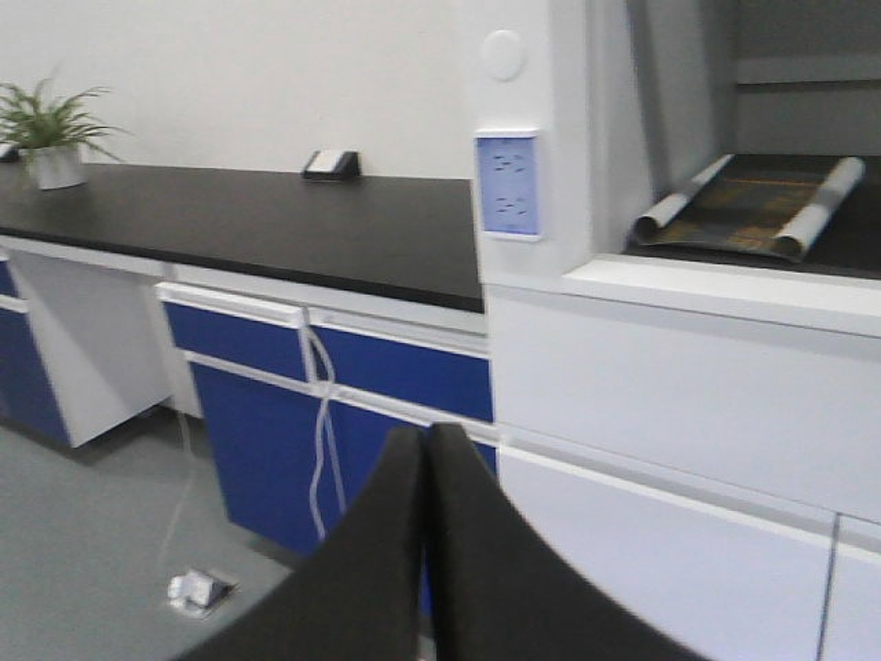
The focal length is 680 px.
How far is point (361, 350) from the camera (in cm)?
105.9
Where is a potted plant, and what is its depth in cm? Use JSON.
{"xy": [47, 127], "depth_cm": 182.8}
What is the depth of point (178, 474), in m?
1.827
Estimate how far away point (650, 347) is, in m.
0.694
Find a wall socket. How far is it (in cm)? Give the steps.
Position in the image: (505, 154)
Endpoints: (506, 133), (509, 237)
Span in pixels = √((509 - 506)² + (237 - 133)²) = 104 px
Actual span ≈ 10.9 cm
Distance from the camera = focal length · actual span / span in pixels = 680 · 10.9 / 104 = 71.3 cm
